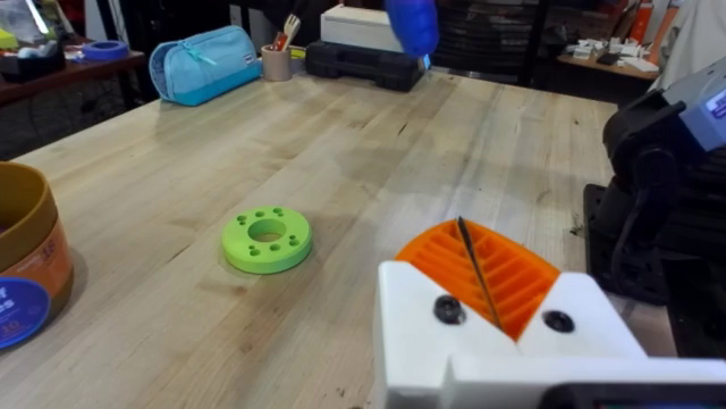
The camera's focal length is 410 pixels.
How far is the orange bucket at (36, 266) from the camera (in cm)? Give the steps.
True size ~ 12.9 cm
Opposite edges: (36, 170), (36, 331)
Size in pixels = 331 - 170 = 161 px
Depth = focal length * true size / size in pixels = 410 * 12.9 / 161 = 32.9 cm
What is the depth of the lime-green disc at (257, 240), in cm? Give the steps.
True size ~ 8.5 cm
Opposite edges: (222, 240), (311, 240)
Size in pixels = 311 - 222 = 89 px
Depth = focal length * true size / size in pixels = 410 * 8.5 / 89 = 39.2 cm
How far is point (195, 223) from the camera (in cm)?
45.0
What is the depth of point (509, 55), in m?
1.723
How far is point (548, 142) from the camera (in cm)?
66.3
